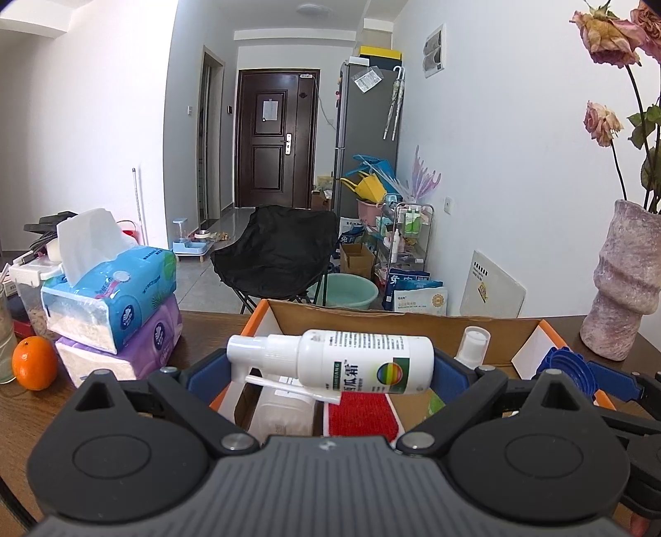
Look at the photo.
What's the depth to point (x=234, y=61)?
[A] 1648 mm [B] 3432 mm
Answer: B
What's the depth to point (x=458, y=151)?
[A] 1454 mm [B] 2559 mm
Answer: A
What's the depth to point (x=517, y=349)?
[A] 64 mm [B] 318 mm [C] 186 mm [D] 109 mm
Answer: B
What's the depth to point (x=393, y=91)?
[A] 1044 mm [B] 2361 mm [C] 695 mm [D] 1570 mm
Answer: B
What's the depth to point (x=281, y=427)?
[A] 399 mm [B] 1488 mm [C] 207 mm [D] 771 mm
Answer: C
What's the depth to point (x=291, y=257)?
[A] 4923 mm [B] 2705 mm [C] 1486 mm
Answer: C
